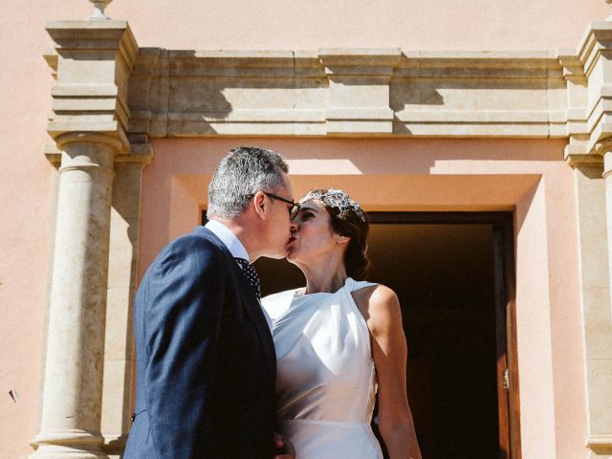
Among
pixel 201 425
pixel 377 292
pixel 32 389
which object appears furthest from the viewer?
pixel 32 389

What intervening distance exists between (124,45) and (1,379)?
278cm

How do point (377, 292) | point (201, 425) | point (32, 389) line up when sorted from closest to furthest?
1. point (201, 425)
2. point (377, 292)
3. point (32, 389)

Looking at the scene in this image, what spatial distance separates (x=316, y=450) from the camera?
370 cm

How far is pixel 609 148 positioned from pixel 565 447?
2.36m

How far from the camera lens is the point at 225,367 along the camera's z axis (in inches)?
132

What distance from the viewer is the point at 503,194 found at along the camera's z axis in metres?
9.57

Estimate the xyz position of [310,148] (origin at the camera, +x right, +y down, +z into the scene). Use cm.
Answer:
(4, -66, 937)

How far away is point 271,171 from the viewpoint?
368cm

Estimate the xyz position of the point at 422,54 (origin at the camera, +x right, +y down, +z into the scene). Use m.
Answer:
(0.95, -1.44, 9.33)

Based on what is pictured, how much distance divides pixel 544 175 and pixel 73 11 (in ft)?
13.8

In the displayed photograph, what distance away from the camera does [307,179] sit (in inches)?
371

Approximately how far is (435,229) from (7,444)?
504 centimetres

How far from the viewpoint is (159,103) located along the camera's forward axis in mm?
9379

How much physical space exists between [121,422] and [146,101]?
8.45 feet

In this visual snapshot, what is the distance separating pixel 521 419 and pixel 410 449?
5173mm

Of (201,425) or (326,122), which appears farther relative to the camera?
(326,122)

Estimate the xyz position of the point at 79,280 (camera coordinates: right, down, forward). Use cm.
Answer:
(-169, 38, 861)

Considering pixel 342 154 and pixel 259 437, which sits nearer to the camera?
pixel 259 437

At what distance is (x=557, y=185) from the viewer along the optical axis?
9.27m

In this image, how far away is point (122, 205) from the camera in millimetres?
9191

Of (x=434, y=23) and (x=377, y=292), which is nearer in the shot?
(x=377, y=292)

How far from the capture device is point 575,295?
9056 mm
